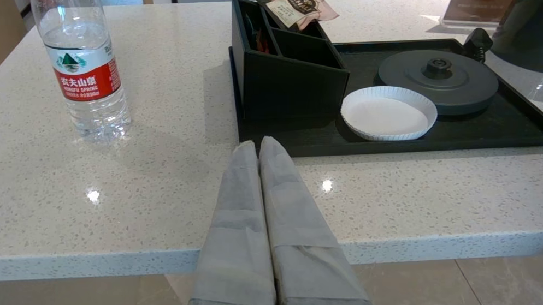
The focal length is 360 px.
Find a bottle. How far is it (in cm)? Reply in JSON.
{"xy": [68, 9], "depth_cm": 27.9}
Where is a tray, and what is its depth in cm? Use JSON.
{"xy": [512, 125], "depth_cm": 41.4}
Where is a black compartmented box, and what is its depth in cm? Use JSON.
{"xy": [293, 80], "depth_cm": 37.5}
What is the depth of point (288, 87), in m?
0.38
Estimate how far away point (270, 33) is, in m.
0.41
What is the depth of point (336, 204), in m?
0.33
